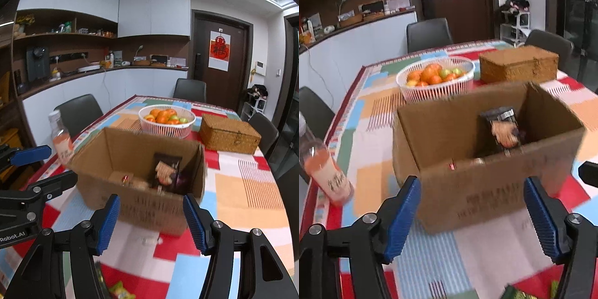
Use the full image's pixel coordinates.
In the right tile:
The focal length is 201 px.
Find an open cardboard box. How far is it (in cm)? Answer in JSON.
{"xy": [491, 193], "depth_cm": 23.4}
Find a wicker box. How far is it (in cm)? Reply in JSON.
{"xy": [519, 65], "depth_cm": 57.3}
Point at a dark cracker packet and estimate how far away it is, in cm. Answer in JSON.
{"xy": [502, 131], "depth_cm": 33.0}
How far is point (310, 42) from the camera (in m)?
1.143
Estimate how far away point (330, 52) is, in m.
1.441
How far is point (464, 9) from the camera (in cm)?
216.3
